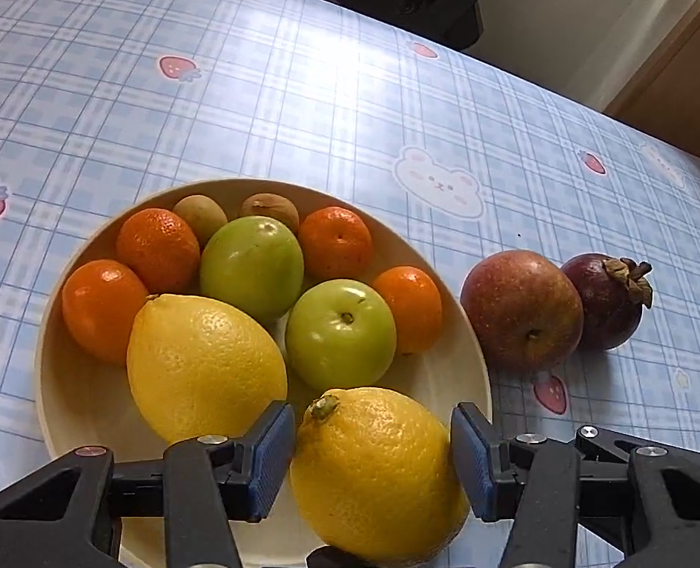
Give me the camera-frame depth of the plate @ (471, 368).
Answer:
25.4 cm
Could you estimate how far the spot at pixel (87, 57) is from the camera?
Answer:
30.8 cm
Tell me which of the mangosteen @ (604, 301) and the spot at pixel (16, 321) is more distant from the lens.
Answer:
the mangosteen @ (604, 301)
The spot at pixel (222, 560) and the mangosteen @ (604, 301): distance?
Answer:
27.5 cm
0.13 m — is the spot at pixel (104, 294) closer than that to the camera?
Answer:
no
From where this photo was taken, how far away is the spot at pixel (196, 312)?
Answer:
18.3 cm
